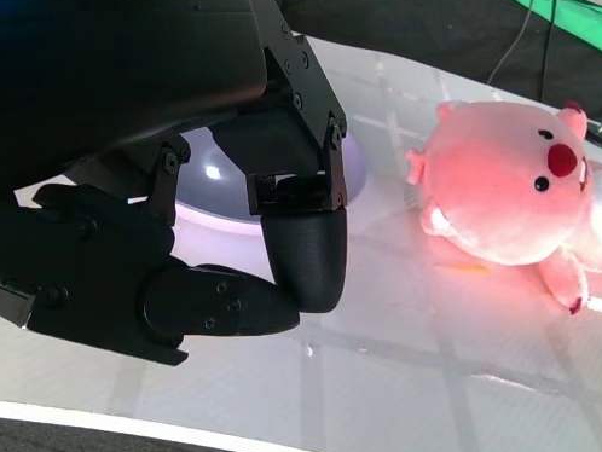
Input: Distance from camera to the point at 443,64 minus distance to the point at 577,154: what is it? Reply in plain English.
Output: The range offset of the point at 443,64 beyond the point at 577,154 is 638 mm.
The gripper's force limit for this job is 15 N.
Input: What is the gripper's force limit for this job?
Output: The force limit is 15 N.
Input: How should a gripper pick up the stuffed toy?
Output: Close gently around its soft body and lift it without pulling on the small ears or limbs.
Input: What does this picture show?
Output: A black robotic gripper is held over a pale surface, with a round pink plush toy on the right and a smooth, rounded lilac-grey object partly hidden behind the gripper.
Input: Estimate how far from the lens the point at 441,22 is. Reply in plain English.
Output: The distance from the camera to the point at 441,22 is 928 mm.
Input: How far is the point at 510,187 from me, looking through this camera? Reply in plain English.
Output: The distance from the camera to the point at 510,187 comes out to 315 mm.
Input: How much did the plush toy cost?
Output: The photo doesn't show what the toy cost, so I can't tell.
